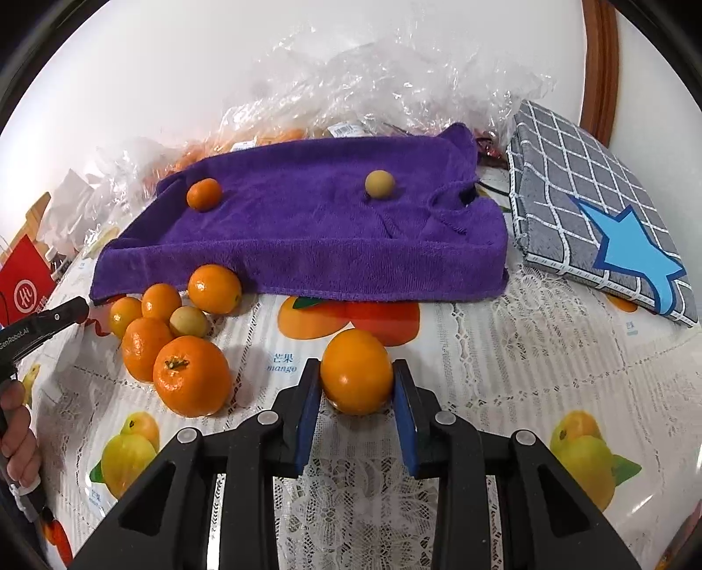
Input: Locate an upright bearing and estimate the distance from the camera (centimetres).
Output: not in this picture
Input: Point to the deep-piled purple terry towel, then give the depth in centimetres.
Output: (307, 228), 20.8cm
